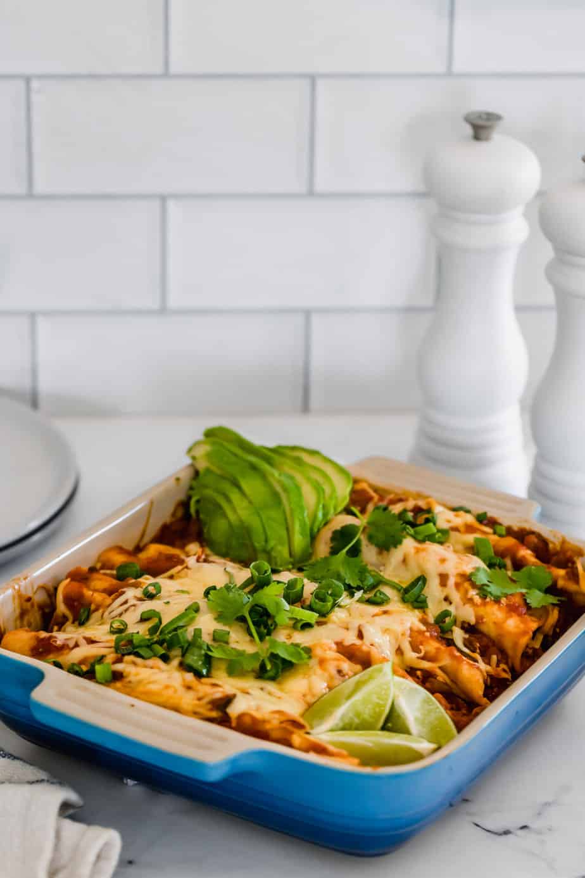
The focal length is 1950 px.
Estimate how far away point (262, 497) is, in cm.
95.9
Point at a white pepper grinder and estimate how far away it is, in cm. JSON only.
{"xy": [477, 310], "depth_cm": 103.3}
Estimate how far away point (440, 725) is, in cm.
80.0
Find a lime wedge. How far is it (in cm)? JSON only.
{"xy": [380, 746], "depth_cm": 77.8}
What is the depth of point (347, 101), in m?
1.110
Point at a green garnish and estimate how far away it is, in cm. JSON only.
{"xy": [516, 584], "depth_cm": 88.6}
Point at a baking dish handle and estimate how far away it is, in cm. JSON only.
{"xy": [141, 727], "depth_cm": 76.9}
